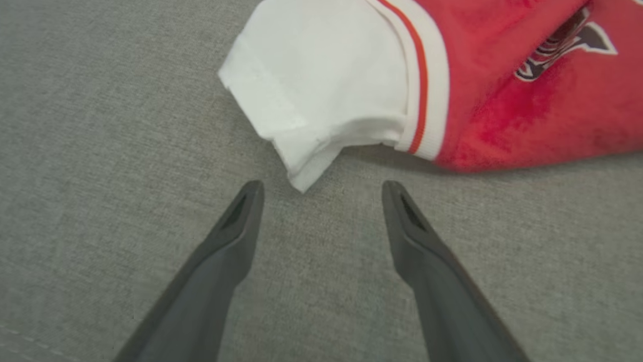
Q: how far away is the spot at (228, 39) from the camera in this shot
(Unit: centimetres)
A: Roughly 15.7 centimetres from the viewpoint.
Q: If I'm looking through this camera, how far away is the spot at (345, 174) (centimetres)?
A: The spot at (345, 174) sits about 12.7 centimetres away.
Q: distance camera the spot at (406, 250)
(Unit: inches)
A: The spot at (406, 250) sits about 3.2 inches away.
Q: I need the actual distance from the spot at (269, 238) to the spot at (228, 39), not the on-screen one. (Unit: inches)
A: roughly 4.3 inches
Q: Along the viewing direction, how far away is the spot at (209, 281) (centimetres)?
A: Maybe 7.2 centimetres.
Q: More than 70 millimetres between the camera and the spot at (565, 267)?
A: Yes.
